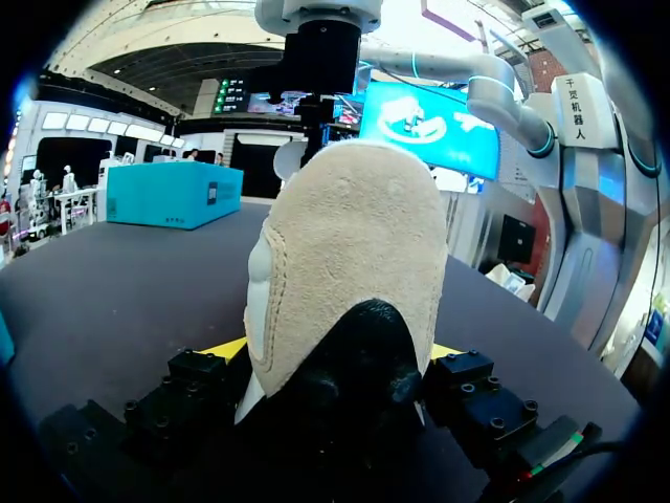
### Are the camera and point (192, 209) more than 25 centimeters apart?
yes

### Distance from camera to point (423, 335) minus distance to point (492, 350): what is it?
-9.1 centimeters

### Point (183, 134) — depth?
476.5 centimeters

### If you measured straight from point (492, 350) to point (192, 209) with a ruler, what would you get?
52.5 centimeters

